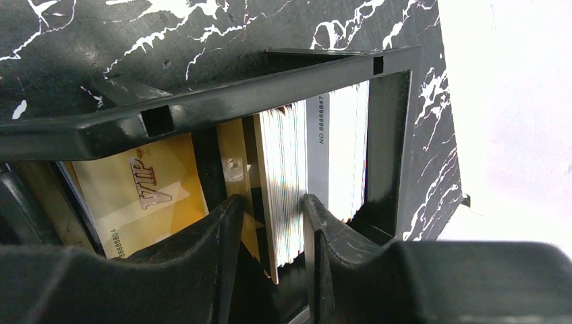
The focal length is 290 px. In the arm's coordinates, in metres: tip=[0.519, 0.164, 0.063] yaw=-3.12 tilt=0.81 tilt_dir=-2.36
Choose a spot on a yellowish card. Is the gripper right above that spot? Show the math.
Yellowish card: pixel (141, 190)
Spot straight below the gripper: (271, 199)
Offset right in the image ≈ -0.052 m
Offset up in the image ≈ 0.006 m
Image right, in the arm's axes = (cos(yaw), sin(yaw)) = (cos(-3.12), sin(-3.12)) = (-1.000, -0.022)
Image up, in the arm's axes = (-sin(yaw), cos(yaw)) = (0.022, -1.000)
Move = offset right * image right + offset up * image up = -0.052 * (-1.000, -0.022) + 0.006 * (0.022, -1.000) = (0.052, -0.005) m
Target = tip + move = (0.519, 0.164) + (0.052, -0.005) = (0.571, 0.159) m
Distance to move = sqrt(0.052^2 + (-0.005)^2) = 0.052 m
Lined up (within 0.02 m)? 0.052 >= 0.02, so no
